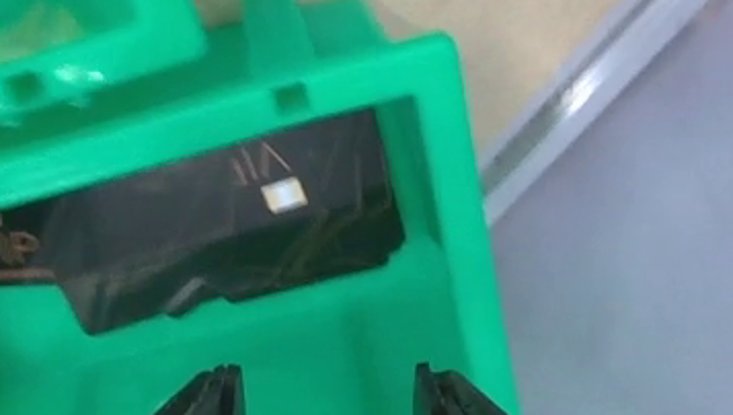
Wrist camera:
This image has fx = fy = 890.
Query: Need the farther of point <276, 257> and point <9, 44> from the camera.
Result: I think point <276, 257>.
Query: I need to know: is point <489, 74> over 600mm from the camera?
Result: no
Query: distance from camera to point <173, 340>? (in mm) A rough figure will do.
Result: 293mm.
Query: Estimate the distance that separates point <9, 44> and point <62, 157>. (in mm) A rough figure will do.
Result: Close to 26mm.
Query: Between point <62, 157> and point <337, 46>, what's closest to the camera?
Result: Point <62, 157>, I think.
